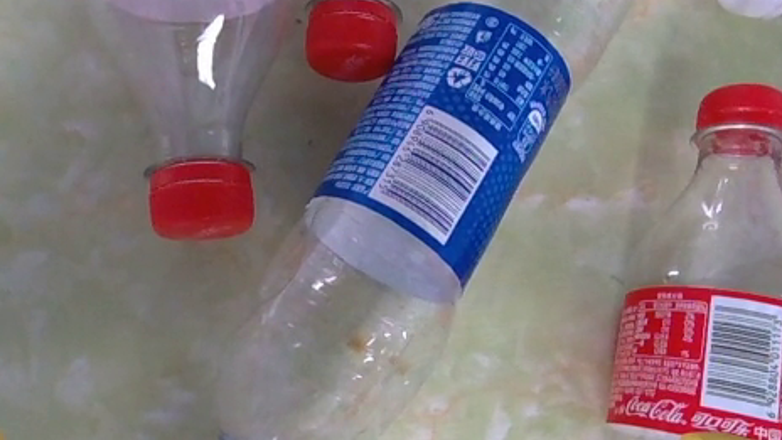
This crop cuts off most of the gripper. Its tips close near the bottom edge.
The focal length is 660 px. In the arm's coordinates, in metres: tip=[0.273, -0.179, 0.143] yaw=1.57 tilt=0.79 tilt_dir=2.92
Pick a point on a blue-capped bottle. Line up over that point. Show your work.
Blue-capped bottle: at (440, 142)
Where the gripper would land: (268, 407)
Error right in the image ≈ 0.042 m
Error up in the image ≈ 0.071 m
Image right, in the arm's axes = (cos(yaw), sin(yaw)) = (cos(1.57), sin(1.57)) = (0.001, 1.000)
Image up, in the arm's axes = (-sin(yaw), cos(yaw)) = (-1.000, 0.001)
Move = error right * image right + error up * image up = 0.042 * (0.001, 1.000) + 0.071 * (-1.000, 0.001) = (-0.071, 0.042) m
Goal = tip + move = (0.273, -0.179) + (-0.071, 0.042) = (0.202, -0.137) m
Length of the move = sqrt((-0.071)^2 + 0.042^2) = 0.082 m
Lined up before the move (within 0.02 m)? 0.082 >= 0.02, so no
